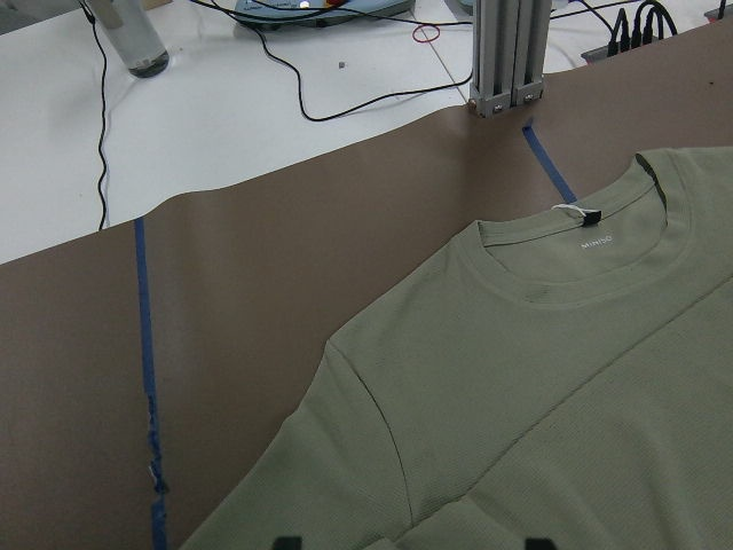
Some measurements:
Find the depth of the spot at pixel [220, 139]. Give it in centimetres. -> ~74.8 cm.
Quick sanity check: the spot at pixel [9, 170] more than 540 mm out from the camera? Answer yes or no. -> Yes.
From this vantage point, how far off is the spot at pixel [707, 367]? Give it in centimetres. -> ~37.7 cm.
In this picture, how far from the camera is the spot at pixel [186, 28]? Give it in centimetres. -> ~90.8 cm.
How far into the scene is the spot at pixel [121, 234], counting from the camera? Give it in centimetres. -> ~54.0 cm.
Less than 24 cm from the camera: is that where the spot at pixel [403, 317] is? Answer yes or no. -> No.
